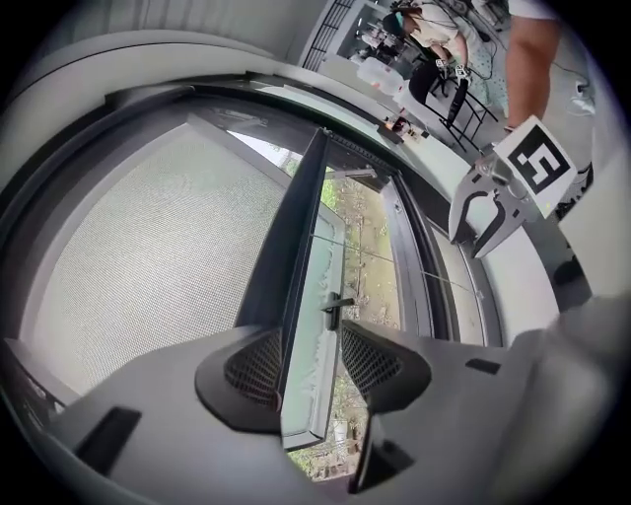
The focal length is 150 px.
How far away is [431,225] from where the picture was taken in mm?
626

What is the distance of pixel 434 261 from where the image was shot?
244 mm

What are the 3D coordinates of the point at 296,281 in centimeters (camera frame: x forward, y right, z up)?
(12.8, -1.6, -2.7)

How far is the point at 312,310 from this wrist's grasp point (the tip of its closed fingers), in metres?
0.343

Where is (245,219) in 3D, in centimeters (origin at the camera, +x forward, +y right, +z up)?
(39.7, -19.5, 9.0)

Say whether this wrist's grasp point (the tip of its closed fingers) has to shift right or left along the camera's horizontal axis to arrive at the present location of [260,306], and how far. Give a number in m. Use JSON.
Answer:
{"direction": "left", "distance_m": 0.051}

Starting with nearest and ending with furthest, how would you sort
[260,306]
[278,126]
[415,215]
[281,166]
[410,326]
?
[260,306] → [410,326] → [415,215] → [278,126] → [281,166]

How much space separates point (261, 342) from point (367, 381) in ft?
0.233

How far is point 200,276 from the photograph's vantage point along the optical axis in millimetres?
275

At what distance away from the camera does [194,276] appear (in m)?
0.266

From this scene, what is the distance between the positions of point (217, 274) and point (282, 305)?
265 mm

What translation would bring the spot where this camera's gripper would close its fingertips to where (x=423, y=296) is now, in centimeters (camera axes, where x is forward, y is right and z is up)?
(12.0, 19.0, -2.9)

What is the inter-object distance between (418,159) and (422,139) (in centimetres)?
32.1

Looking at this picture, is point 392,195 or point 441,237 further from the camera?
point 441,237

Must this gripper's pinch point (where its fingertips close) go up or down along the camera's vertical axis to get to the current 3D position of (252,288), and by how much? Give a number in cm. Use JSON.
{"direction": "up", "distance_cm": 2.4}

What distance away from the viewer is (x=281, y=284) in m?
0.124

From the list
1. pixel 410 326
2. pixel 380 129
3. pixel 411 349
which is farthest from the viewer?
pixel 380 129

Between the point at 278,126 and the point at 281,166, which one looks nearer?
the point at 278,126

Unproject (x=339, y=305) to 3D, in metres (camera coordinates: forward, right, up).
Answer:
(0.384, 0.068, -0.146)

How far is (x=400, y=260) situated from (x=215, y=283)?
443 mm

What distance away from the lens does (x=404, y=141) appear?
58.13 inches

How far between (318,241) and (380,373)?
505 millimetres

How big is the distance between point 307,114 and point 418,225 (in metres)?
0.441

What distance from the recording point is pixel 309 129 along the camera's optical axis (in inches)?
14.81

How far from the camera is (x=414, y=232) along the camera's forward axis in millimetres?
300

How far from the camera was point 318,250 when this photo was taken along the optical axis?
54.0cm
